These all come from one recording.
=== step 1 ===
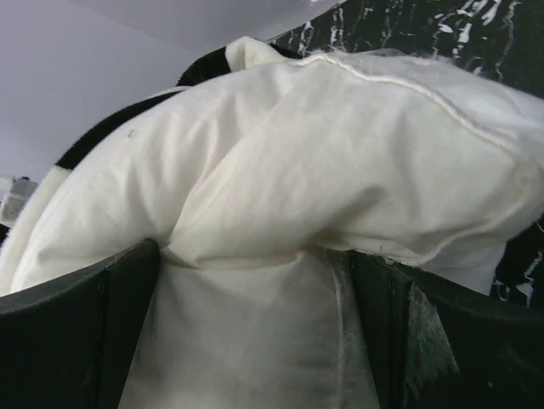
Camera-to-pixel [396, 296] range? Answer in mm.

Around 97 mm.

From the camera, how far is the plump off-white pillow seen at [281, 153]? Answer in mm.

It's about 121 mm away.

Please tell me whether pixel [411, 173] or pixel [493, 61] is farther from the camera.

It would be pixel [493, 61].

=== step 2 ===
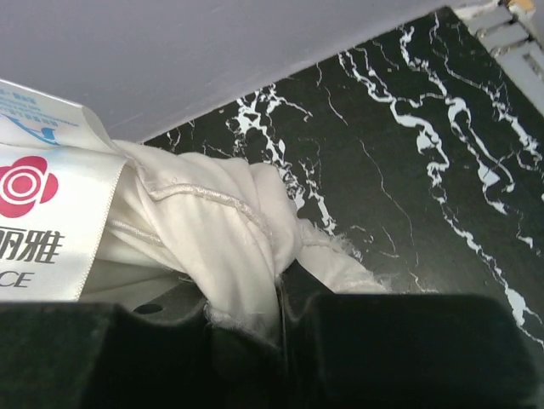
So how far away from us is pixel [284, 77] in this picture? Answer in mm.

378 mm.

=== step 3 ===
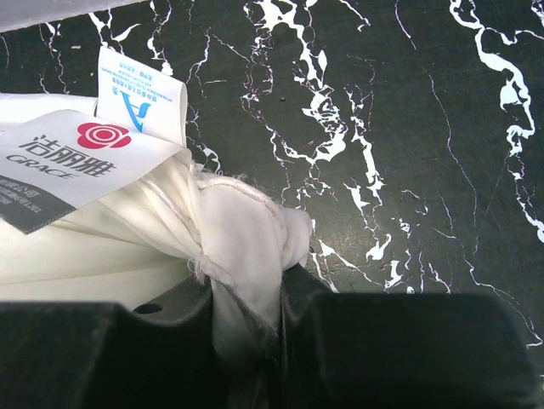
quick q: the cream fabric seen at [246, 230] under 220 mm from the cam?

yes

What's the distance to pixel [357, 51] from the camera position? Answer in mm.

I'd say 247 mm.

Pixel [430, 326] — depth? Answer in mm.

Around 35 mm.

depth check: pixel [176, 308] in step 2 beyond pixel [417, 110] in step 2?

no

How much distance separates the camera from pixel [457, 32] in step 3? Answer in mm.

Somewhere near 248 mm.

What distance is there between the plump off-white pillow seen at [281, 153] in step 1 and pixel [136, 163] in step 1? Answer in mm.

Roughly 59 mm.

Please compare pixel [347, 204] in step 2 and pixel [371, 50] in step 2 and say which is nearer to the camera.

Pixel [347, 204] in step 2, I think.

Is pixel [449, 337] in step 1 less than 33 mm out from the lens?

no

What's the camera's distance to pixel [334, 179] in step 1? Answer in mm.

Close to 115 mm.

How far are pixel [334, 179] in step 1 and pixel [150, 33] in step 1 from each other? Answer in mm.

I get 713 mm.

